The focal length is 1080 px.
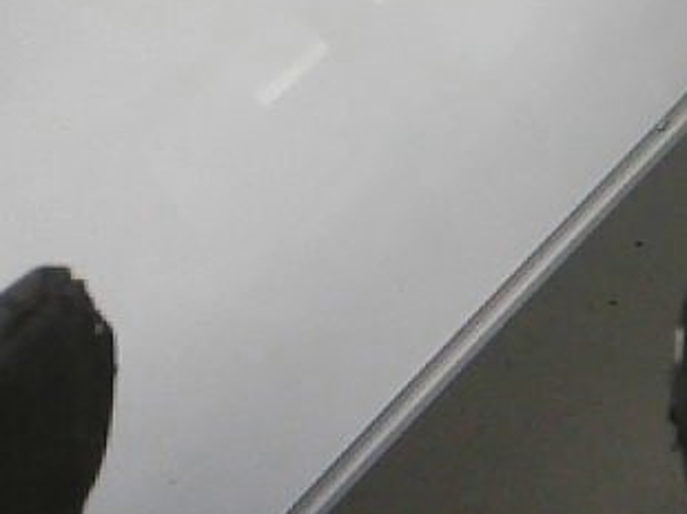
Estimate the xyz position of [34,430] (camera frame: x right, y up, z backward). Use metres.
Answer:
(-0.028, -0.015, -0.103)

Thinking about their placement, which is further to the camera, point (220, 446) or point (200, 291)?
point (220, 446)

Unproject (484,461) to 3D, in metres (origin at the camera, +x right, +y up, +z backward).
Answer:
(0.143, -0.205, -1.139)

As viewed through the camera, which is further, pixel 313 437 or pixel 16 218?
pixel 313 437

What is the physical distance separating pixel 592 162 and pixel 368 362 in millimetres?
128

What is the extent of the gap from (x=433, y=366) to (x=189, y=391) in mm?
114

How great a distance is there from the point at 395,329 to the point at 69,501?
1.118 feet

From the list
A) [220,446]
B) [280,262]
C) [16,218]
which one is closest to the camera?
[16,218]

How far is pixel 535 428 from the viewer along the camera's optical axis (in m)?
1.14

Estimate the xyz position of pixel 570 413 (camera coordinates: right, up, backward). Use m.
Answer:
(0.231, -0.157, -1.132)

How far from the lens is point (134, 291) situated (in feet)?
1.23

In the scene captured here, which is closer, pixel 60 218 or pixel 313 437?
pixel 60 218

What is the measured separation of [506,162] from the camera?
437mm

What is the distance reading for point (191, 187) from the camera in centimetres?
36.6

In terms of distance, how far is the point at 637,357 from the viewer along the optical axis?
1131 mm

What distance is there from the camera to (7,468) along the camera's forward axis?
9.9 centimetres

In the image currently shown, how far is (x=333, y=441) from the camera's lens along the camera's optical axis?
461 millimetres

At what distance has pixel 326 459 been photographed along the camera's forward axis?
0.47 metres

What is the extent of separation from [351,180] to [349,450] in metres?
0.13

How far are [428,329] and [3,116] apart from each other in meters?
0.21

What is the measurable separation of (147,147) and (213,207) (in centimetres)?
3.6

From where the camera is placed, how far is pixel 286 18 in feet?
1.16

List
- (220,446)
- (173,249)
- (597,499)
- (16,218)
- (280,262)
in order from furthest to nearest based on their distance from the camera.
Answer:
1. (597,499)
2. (220,446)
3. (280,262)
4. (173,249)
5. (16,218)
